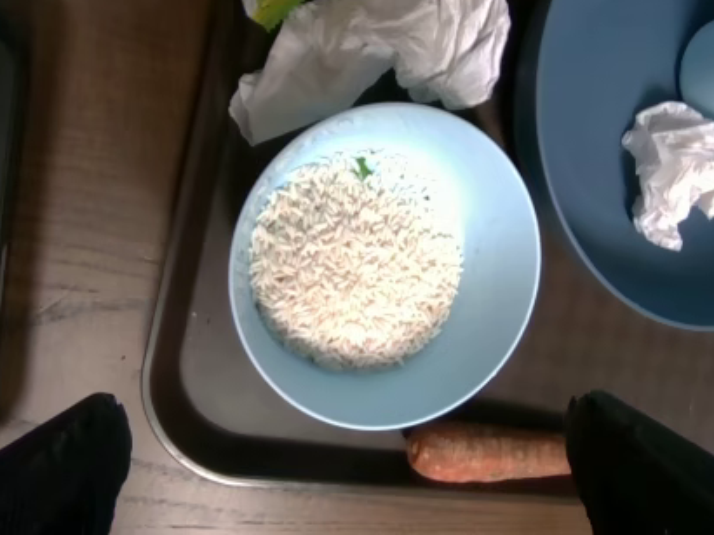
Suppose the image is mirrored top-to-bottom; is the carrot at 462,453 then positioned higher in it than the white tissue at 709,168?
yes
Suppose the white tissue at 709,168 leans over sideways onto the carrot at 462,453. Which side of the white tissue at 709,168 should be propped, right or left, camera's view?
left
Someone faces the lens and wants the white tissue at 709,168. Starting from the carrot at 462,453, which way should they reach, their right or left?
left
